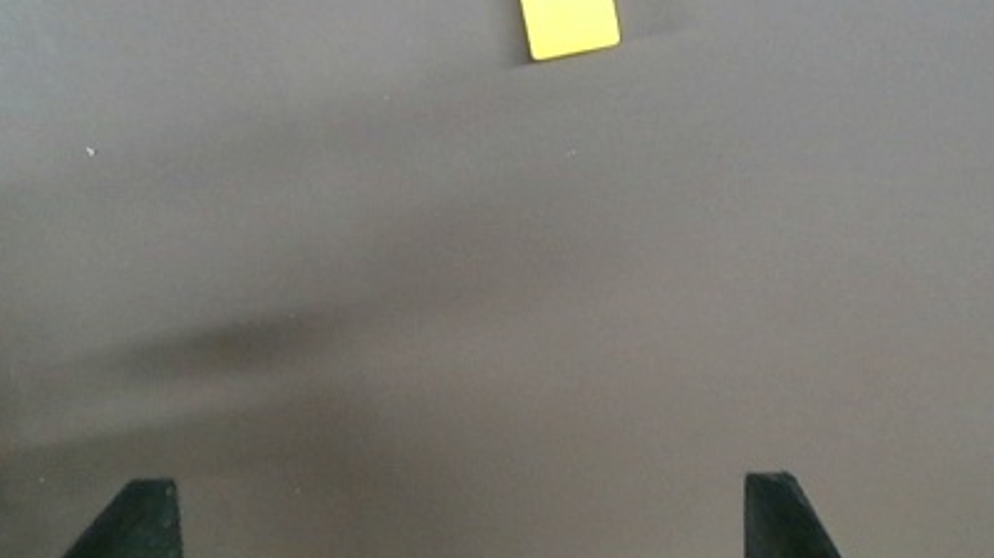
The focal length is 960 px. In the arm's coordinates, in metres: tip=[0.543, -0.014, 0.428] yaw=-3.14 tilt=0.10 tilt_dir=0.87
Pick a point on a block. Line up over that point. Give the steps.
Block: pixel (568, 8)
Spot straight below the gripper: (547, 104)
Offset right in the image ~ 0.014 m
Offset up in the image ~ 0.060 m
Image right, in the arm's axes = (cos(yaw), sin(yaw)) = (cos(-3.14), sin(-3.14)) = (-1.000, -0.002)
Image up, in the arm's axes = (-sin(yaw), cos(yaw)) = (0.002, -1.000)
Move = offset right * image right + offset up * image up = 0.014 * (-1.000, -0.002) + 0.060 * (0.002, -1.000) = (-0.014, -0.060) m
New position = tip + move = (0.543, -0.014) + (-0.014, -0.060) = (0.529, -0.074) m
Length of the move = sqrt((-0.014)**2 + (-0.060)**2) = 0.062 m
Already lined up (within 0.02 m)? 0.062 >= 0.02, so no
